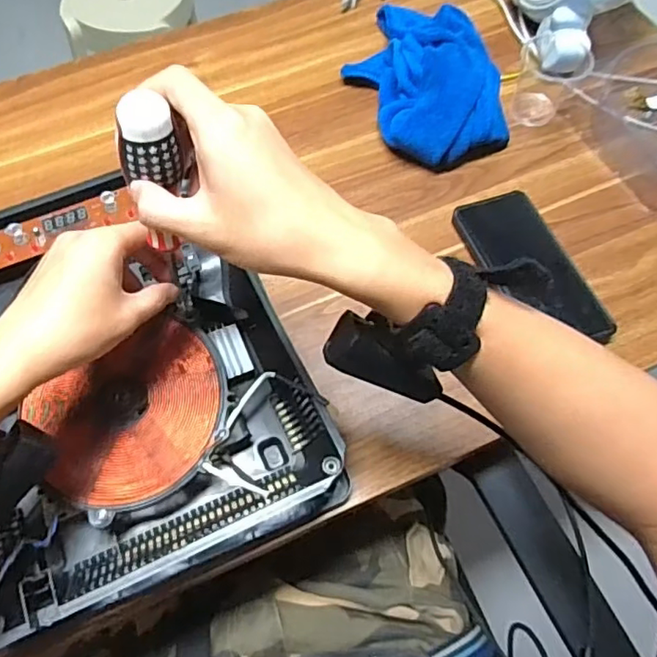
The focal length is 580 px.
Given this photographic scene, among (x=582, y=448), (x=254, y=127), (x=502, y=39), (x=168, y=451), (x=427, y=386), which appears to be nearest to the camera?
(x=254, y=127)

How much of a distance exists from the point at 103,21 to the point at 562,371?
1.200 meters

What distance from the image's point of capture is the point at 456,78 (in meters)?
0.577

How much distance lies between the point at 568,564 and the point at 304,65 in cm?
58.4

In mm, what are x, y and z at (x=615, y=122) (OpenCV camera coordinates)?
(306, -223, 641)

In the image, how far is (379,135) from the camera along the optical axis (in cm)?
62.0

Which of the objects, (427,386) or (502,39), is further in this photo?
(502,39)

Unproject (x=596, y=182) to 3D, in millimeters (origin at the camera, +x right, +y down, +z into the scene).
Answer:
(272, -151, 611)

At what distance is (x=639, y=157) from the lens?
24.50 inches

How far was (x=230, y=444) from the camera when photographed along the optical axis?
441 mm

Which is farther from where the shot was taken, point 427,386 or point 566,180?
point 566,180

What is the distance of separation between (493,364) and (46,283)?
0.259 meters

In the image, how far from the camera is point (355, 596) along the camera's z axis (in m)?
0.571

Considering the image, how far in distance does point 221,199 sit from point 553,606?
0.453 meters

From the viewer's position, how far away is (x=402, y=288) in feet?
0.955

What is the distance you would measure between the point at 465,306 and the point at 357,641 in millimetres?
402

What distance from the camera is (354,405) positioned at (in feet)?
1.629

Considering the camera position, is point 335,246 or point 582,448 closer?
point 335,246

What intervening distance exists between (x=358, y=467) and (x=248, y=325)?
0.146 m

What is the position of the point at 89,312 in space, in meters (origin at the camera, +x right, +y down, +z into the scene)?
(-0.144, -0.010, 0.335)

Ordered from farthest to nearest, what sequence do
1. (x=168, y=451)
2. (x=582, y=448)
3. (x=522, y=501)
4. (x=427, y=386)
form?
1. (x=522, y=501)
2. (x=168, y=451)
3. (x=427, y=386)
4. (x=582, y=448)

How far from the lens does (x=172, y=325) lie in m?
0.461

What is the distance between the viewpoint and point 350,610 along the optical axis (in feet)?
1.855
